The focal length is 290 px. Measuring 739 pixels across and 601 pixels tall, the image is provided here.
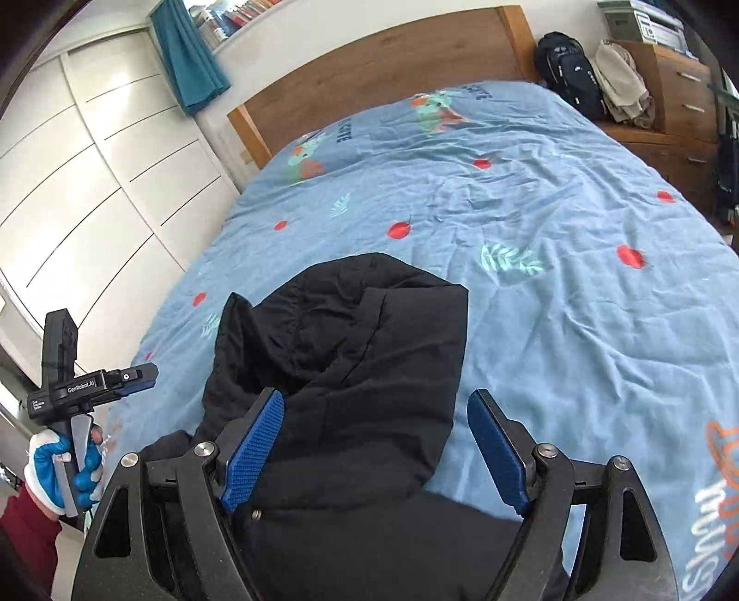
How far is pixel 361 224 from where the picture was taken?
1.714 feet

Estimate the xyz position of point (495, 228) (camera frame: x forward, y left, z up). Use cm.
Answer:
(36.9, -17.1, 12.5)

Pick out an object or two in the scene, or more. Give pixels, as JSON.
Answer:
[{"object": "black backpack", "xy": [571, 70]}, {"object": "wooden headboard", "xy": [379, 60]}]

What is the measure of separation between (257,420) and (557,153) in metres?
0.670

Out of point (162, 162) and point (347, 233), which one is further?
point (162, 162)

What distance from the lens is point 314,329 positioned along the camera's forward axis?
0.318 meters

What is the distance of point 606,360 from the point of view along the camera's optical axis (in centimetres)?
19.1

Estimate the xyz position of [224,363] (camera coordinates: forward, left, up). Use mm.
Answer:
(271, 162, -51)

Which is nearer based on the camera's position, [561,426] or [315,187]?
[561,426]

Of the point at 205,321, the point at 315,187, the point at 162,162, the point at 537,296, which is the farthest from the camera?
the point at 162,162

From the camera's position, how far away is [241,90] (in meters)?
1.037

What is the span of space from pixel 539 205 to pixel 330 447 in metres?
0.421

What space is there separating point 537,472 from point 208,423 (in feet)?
0.963

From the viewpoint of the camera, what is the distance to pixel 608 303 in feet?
0.728

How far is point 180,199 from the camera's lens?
3.666 feet

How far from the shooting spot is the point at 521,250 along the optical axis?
1.054ft

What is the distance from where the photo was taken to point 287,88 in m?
1.006

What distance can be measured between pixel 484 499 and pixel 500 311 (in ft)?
0.611
